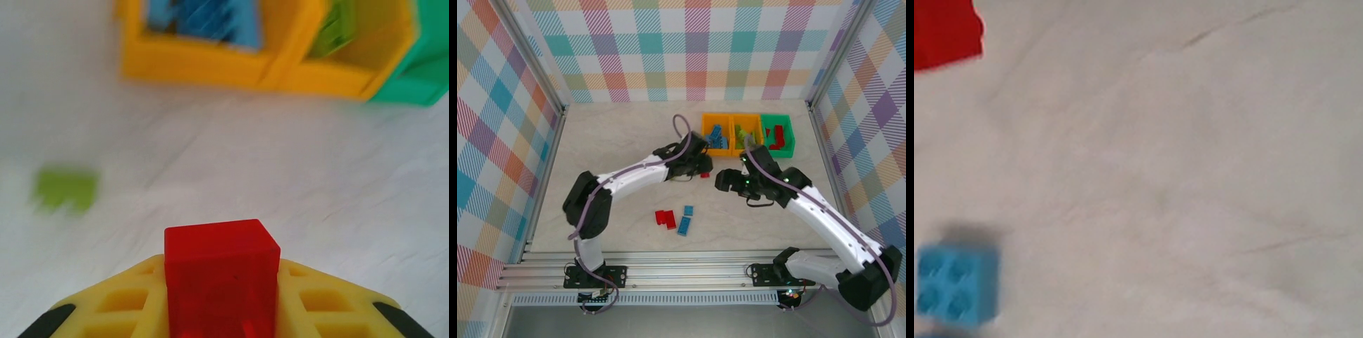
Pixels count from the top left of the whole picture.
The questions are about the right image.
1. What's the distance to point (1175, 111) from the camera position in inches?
Approx. 11 inches.
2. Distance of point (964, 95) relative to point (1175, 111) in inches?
Approx. 4 inches.
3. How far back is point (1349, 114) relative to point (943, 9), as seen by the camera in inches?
Approx. 3 inches.
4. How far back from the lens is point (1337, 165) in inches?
Approx. 10 inches.
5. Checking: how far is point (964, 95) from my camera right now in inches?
Approx. 12 inches.
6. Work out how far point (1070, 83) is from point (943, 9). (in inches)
Approx. 5 inches.
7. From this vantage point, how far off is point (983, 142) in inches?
Approx. 12 inches.
